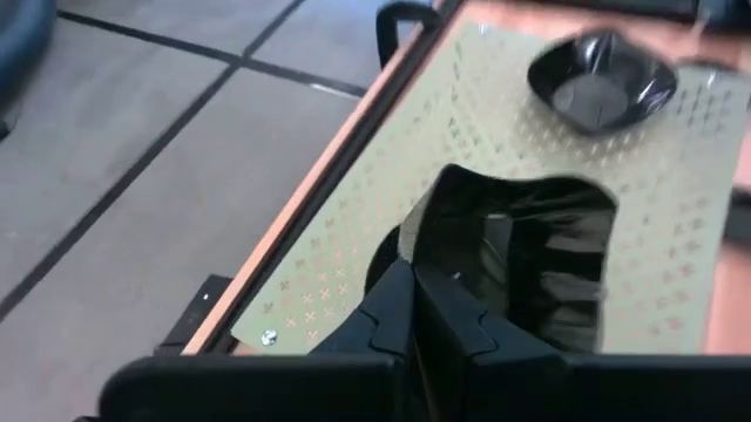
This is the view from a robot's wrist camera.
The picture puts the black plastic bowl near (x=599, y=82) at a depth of 10.2 in.
